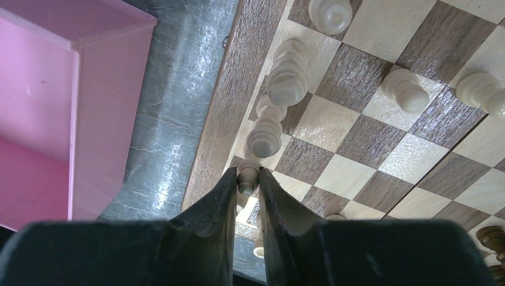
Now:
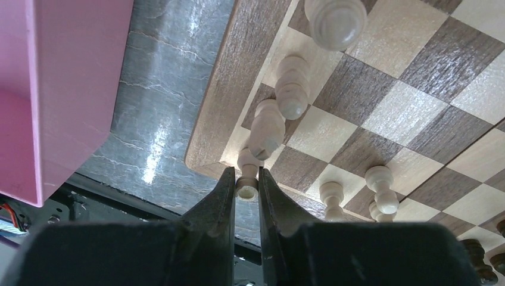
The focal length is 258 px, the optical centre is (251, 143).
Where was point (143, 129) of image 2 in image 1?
[149, 181]
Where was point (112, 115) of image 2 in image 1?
[124, 172]
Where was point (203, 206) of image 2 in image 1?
on the gripper
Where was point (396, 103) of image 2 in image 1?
[336, 169]
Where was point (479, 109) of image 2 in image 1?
[399, 173]
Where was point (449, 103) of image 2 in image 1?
[377, 169]
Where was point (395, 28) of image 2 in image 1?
[324, 120]
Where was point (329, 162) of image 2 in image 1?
hidden
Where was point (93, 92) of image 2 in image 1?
[110, 162]
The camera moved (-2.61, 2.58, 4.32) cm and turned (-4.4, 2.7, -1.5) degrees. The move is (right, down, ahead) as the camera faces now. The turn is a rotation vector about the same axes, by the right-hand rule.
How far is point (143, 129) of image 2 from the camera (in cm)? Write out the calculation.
In image 1: (149, 181)
Lens distortion: small
With the camera's turn undone = (149, 181) rotated by (4.4, -2.7, 1.5) degrees = (135, 159)
Parallax in y = 159 - 129 = 30 px
Pixels from centre = 159 - 143 = 16 px
Depth = (focal length × move down - pixels from centre × move ahead) / parallax = (258 × 2.58 - 16 × 4.32) / 30 = (665.64 - 69.12) / 30 = 596.52 / 30 = 19.9 cm
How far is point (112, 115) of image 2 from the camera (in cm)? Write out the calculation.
In image 1: (124, 172)
Lens distortion: small
With the camera's turn undone = (124, 172) rotated by (4.4, -2.7, 1.5) degrees = (109, 149)
Parallax in y = 149 - 115 = 34 px
Pixels from centre = 149 - 143 = 6 px
Depth = (focal length × move down - pixels from centre × move ahead) / parallax = (258 × 2.58 - 6 × 4.32) / 34 = (665.64 - 25.92) / 34 = 639.72 / 34 = 18.8 cm
